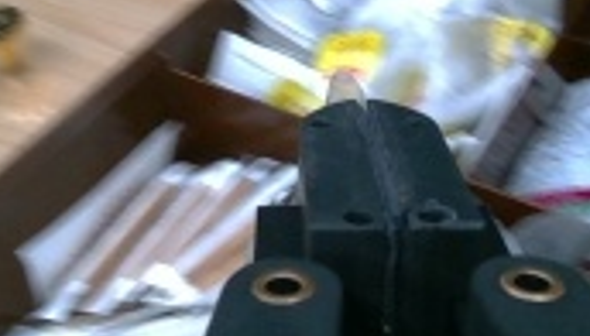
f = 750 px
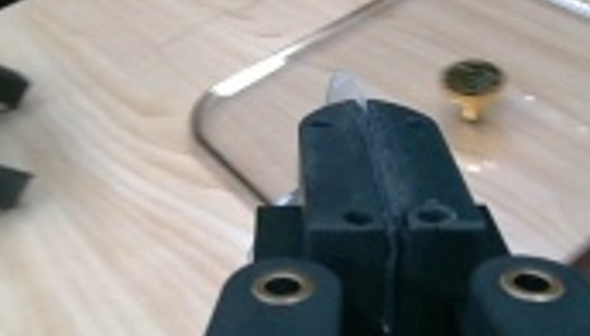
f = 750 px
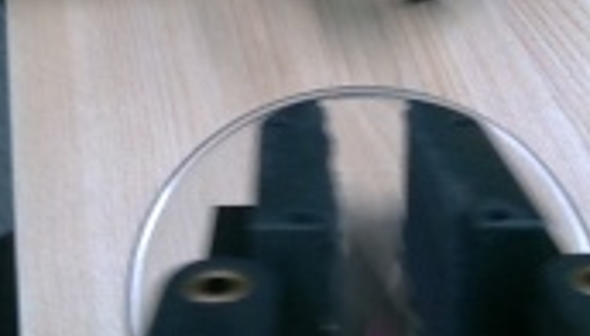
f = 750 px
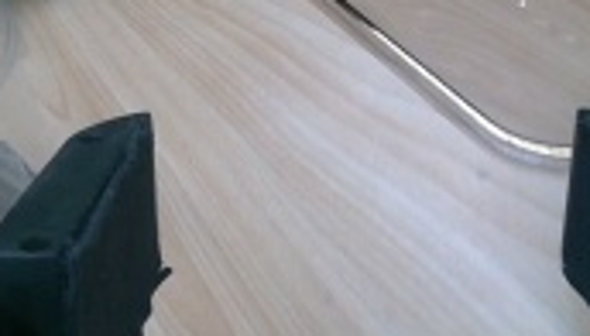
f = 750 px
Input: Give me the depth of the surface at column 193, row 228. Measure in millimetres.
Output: 273
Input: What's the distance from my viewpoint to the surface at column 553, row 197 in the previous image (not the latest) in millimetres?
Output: 218
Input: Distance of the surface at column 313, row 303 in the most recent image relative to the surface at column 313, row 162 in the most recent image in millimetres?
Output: 58
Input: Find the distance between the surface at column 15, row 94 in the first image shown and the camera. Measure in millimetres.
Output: 370
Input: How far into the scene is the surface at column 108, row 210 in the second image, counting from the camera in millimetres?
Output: 400
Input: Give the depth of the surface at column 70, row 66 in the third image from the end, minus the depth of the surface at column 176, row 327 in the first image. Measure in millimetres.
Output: 299
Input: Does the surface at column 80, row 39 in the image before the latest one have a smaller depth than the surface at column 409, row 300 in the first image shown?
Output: No
